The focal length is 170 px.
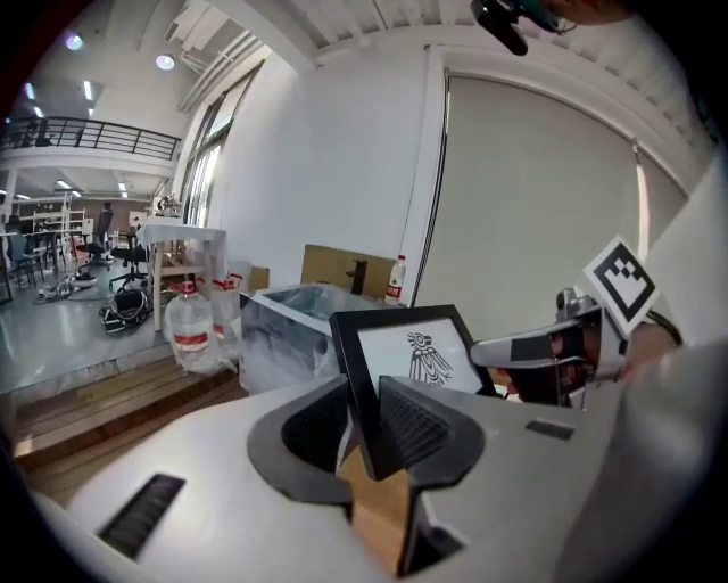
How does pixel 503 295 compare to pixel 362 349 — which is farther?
pixel 503 295

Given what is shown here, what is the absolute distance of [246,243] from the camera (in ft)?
4.44

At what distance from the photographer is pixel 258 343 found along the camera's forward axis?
1.774ft

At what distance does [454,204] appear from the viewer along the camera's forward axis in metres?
0.89

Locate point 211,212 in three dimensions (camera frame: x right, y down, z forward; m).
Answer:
(-1.930, -1.007, 1.636)

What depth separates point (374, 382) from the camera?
113 mm

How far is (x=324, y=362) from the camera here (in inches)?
16.66

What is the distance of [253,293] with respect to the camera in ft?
1.87

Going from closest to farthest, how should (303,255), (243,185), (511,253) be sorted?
(511,253) → (303,255) → (243,185)

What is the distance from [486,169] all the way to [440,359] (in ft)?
4.03

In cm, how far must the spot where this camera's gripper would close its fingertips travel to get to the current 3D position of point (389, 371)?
1.6

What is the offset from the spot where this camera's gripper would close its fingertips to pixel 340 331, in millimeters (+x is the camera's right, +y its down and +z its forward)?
(-24, -24, 11)

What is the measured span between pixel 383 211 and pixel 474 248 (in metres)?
0.56

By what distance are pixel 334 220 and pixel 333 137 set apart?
618 mm

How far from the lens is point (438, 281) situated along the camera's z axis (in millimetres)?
976

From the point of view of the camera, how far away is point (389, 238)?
88.0 cm

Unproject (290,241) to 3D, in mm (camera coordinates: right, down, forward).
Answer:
(-519, -355, 1145)

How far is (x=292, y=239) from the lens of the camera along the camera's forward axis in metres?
1.14

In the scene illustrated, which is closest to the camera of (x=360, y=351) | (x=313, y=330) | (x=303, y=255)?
(x=360, y=351)

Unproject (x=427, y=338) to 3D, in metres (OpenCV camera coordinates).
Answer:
(0.055, 0.041, 0.142)

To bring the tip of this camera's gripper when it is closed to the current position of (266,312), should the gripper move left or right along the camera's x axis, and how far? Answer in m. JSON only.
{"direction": "left", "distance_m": 0.310}

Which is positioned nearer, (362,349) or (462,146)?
(362,349)

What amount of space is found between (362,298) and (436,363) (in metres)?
0.68

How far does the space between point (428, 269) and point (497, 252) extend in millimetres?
424

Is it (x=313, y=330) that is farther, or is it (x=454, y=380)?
(x=313, y=330)

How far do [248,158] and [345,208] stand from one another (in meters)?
1.39

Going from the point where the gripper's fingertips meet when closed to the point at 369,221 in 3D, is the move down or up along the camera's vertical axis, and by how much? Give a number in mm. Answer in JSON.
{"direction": "up", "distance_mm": 444}
